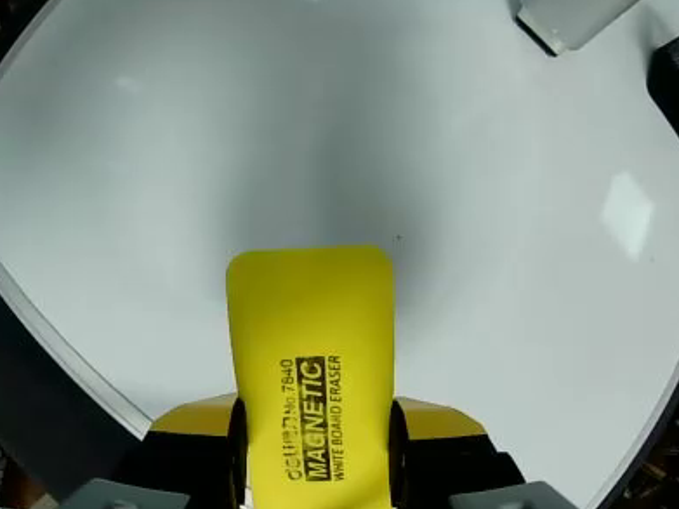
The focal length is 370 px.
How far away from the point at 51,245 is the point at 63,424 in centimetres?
11.5

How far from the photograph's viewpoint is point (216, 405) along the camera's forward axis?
0.087 meters

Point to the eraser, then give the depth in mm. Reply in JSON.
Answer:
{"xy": [309, 381], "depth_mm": 94}

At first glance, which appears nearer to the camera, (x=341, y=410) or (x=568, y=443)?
(x=341, y=410)

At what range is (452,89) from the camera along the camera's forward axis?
0.180 metres

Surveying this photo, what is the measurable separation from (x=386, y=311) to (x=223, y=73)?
15.3cm

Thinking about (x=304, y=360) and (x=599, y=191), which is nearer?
(x=304, y=360)

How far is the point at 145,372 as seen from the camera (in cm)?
16.9

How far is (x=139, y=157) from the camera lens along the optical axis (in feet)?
0.555

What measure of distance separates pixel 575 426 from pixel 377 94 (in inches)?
9.52

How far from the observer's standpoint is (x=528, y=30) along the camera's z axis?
185mm

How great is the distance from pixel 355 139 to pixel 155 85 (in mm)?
116

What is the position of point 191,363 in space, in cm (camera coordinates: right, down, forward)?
(-7.5, 5.7, 17.1)

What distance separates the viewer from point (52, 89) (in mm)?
163

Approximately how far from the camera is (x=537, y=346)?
0.604 ft

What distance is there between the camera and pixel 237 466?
0.076 meters

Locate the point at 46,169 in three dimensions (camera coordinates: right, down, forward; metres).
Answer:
(-0.176, -0.050, 0.164)

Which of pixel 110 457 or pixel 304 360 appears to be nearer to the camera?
pixel 304 360
